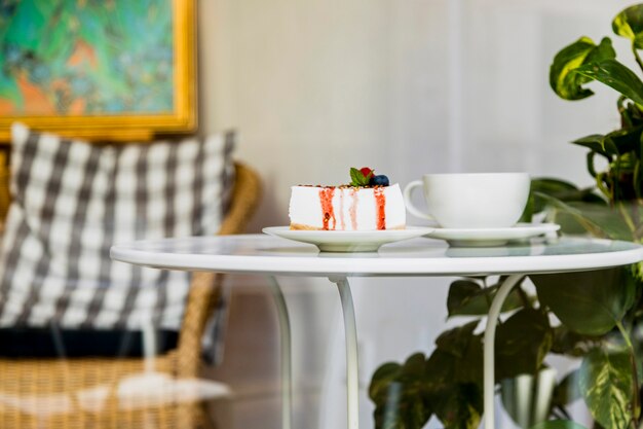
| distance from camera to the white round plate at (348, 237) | 53.3in |
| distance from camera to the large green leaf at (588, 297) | 66.1in |
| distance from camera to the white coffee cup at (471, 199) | 58.3in |
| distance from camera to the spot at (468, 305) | 70.3in |
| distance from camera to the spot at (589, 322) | 67.7in |
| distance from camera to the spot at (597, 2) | 79.8in |
